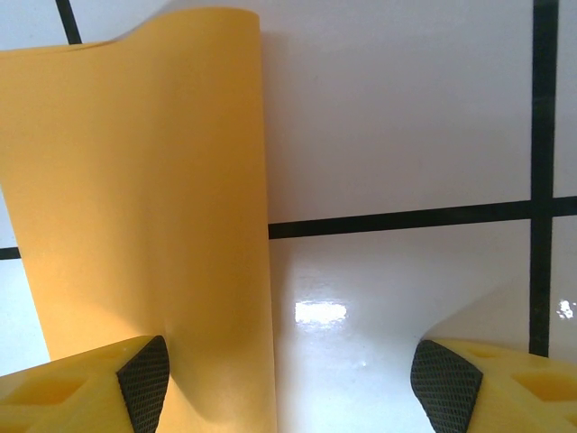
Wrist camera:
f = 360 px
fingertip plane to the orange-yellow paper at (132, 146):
16 mm
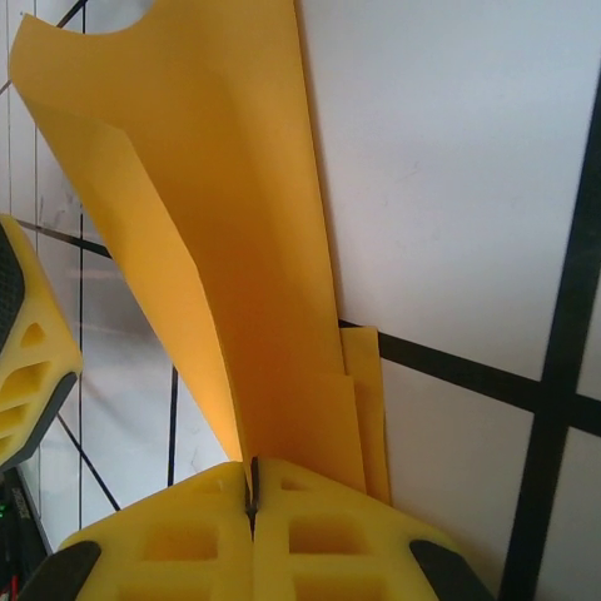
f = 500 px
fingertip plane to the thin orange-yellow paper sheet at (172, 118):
56 mm
